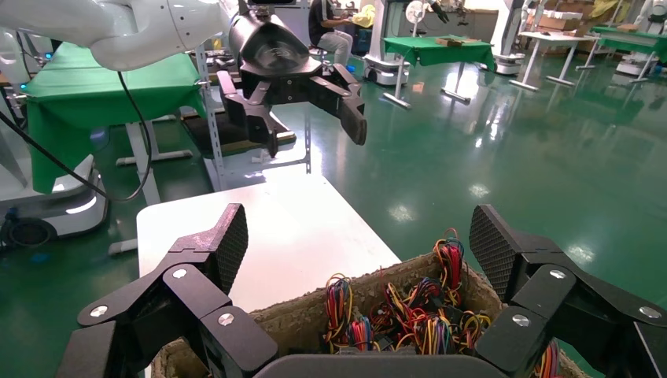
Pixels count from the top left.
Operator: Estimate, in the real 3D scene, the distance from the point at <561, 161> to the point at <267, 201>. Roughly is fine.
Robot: Straight line: 103 inches.
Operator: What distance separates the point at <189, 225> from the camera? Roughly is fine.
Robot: That's 35 inches.
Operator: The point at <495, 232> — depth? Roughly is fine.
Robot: Roughly 5 inches.
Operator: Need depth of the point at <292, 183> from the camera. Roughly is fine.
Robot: Depth: 47 inches.
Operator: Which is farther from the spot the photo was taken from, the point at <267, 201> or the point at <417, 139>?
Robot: The point at <417, 139> is more distant.
